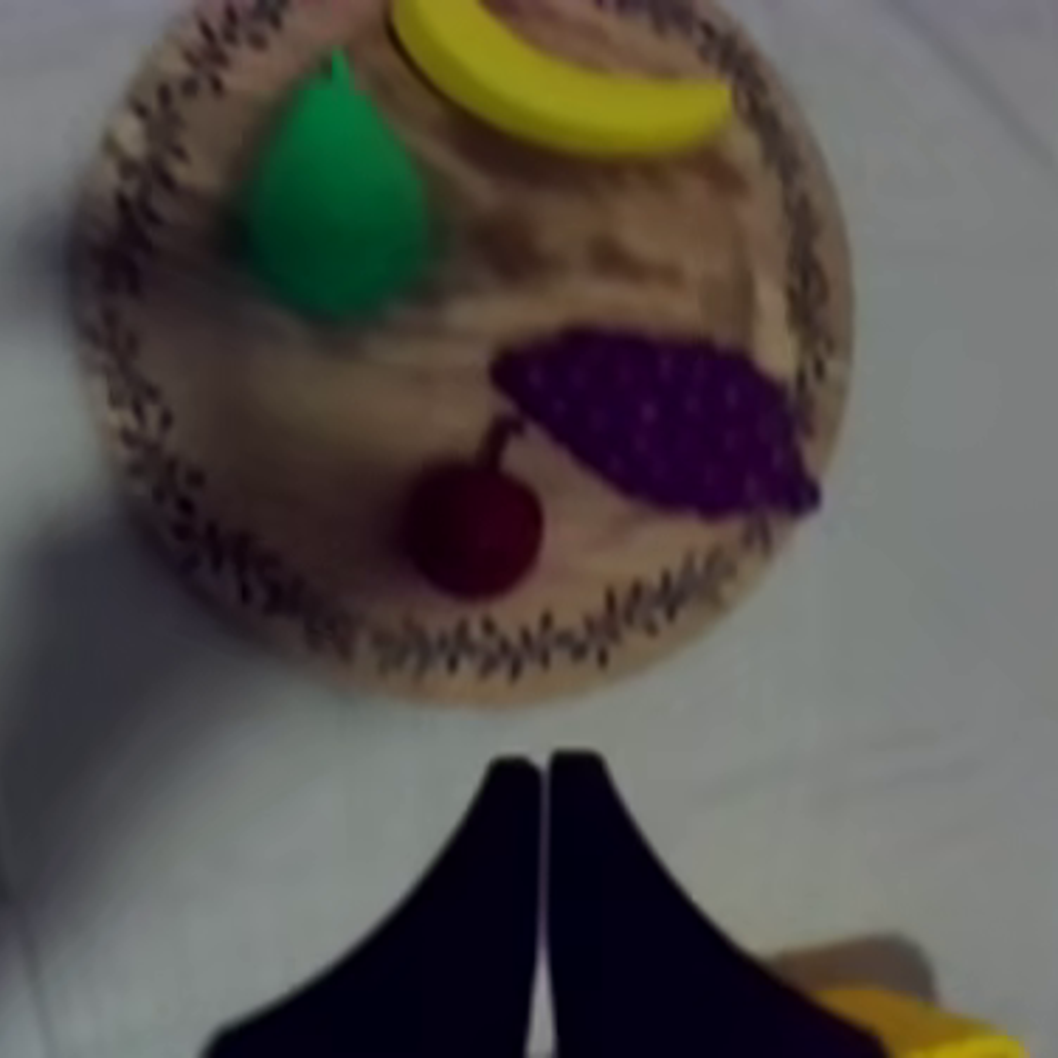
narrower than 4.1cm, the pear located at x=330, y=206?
no
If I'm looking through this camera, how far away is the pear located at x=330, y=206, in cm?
33.0cm
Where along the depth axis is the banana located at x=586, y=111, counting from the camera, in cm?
37.0cm
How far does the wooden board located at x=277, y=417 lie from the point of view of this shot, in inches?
14.6in
